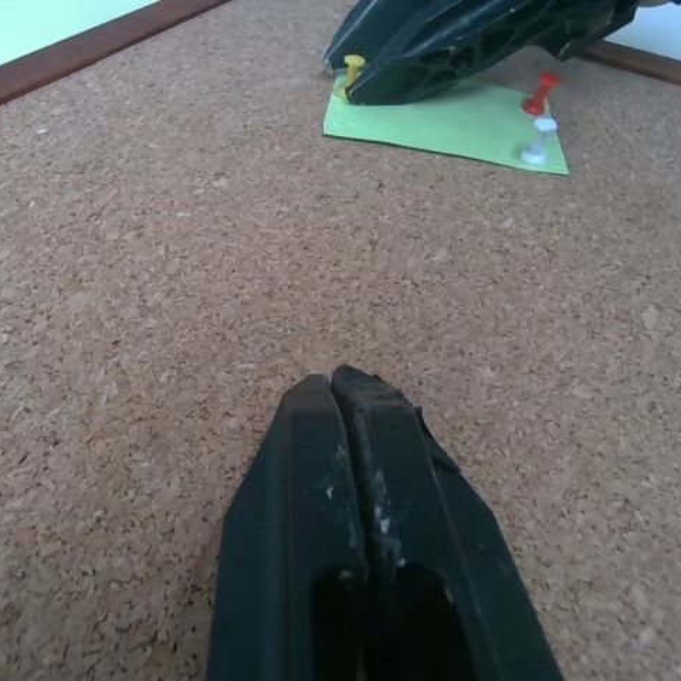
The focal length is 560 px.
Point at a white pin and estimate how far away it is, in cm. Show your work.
Location: (535, 155)
Endpoints: (532, 163), (546, 117)
Apparent size = √((546 − 532)² + (163 − 117)²) = 48 px
True size ≈ 1.3 cm
Distance from the camera = focal length × true size / apparent size = 560 × 1.3 / 48 = 15.2 cm
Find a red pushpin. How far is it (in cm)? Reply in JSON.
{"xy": [535, 105], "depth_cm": 18.0}
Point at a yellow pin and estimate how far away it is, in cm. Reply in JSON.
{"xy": [355, 63], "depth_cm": 17.5}
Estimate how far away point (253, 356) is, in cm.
11.1
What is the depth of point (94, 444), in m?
0.098
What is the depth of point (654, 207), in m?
0.152
